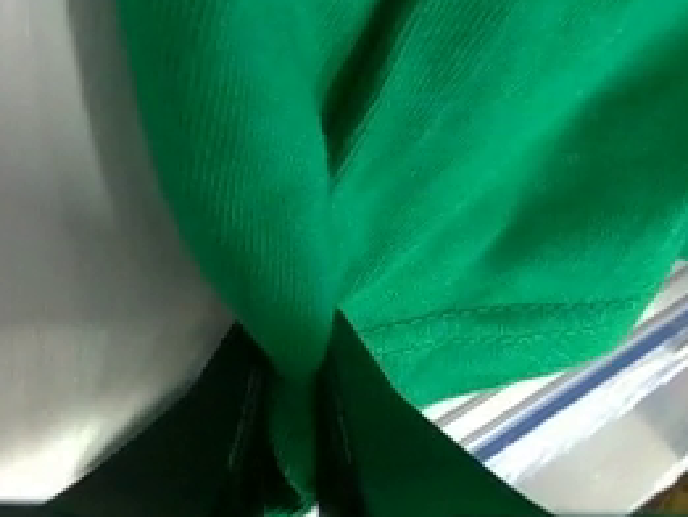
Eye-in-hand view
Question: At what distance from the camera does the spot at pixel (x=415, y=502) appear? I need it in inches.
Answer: 3.2 in or so.

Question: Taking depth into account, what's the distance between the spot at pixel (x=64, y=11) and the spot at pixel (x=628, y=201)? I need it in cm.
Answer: I'd say 11.3 cm.

